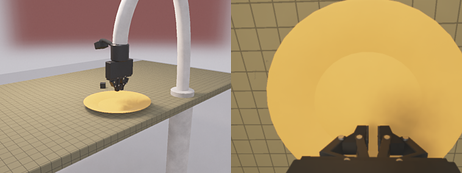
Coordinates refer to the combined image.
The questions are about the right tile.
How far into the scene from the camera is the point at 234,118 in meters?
0.236

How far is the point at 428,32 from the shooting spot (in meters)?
0.151

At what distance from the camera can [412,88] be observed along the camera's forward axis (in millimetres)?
180

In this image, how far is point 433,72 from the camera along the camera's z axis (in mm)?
166

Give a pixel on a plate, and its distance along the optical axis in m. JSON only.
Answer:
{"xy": [368, 79], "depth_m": 0.186}

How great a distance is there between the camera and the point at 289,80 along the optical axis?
0.193 meters

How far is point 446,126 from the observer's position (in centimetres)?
17.8

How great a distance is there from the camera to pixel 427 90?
0.577 feet

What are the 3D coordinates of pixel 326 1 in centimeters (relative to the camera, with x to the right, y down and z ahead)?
(-1.8, -8.6, 17.4)

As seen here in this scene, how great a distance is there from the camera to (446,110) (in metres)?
0.173
